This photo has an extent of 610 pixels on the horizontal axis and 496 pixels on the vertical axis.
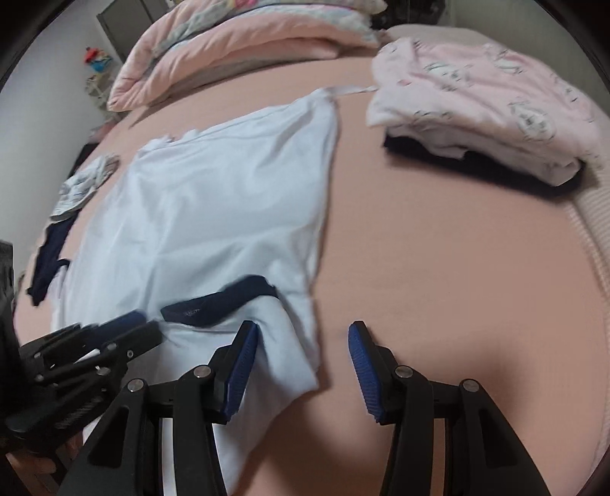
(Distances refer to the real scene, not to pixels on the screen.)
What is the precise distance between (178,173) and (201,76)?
55.7cm

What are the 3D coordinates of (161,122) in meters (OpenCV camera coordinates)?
(-0.385, -0.379, 0.460)

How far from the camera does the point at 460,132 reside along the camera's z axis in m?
0.129

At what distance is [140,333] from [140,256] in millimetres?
93

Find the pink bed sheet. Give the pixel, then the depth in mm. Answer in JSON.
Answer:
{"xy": [438, 248], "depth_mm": 138}

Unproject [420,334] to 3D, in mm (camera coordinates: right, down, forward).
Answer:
(66, 40, 117)

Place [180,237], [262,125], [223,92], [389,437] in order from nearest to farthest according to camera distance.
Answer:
[389,437]
[180,237]
[262,125]
[223,92]

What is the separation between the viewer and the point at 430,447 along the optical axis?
0.133 feet

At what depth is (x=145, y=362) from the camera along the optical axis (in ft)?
0.452

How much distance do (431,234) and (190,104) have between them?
629 millimetres

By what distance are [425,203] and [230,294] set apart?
0.494ft

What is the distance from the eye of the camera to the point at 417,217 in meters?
0.153

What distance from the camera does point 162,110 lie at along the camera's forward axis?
21.70 inches

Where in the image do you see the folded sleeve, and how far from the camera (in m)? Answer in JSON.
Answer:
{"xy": [266, 343], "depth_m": 0.117}

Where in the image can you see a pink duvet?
[236,50]

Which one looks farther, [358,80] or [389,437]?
[358,80]

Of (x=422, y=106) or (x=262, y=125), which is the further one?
(x=262, y=125)

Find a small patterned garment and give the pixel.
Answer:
(84,183)

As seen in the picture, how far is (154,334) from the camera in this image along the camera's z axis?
139 millimetres

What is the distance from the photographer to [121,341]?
11.1 centimetres

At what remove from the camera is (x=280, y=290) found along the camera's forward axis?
0.137 metres
